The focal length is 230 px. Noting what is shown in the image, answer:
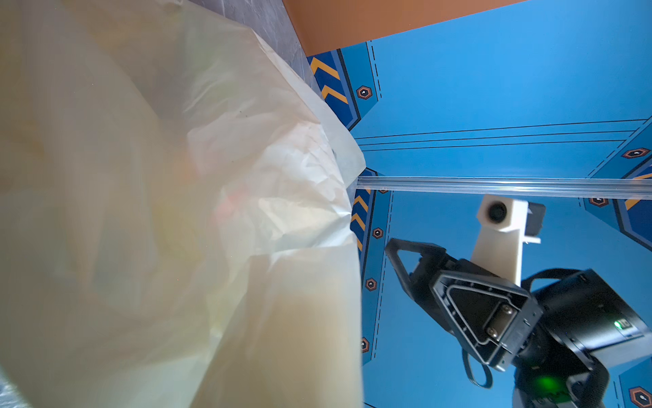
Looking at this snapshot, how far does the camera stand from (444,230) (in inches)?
34.13

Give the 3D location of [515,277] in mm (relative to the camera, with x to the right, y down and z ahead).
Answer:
(174, 63, 200)

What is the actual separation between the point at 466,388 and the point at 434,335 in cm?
14.0

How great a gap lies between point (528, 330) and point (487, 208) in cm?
10.5

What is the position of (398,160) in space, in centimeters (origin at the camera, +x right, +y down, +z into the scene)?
(31.4, -14.5, 88.9)

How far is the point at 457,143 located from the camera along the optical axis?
29.12 inches

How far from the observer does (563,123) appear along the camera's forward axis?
0.590m

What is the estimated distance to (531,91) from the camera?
1.773ft

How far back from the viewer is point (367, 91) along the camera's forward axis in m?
0.651

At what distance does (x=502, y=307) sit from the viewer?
0.183 m

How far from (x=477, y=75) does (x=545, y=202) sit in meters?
0.547

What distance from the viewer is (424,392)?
701mm

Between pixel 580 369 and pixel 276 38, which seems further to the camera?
pixel 276 38

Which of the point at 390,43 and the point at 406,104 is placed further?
the point at 406,104

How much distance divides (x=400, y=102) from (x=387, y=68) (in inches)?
4.44

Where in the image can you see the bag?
(177, 211)

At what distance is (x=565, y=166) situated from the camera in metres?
0.708
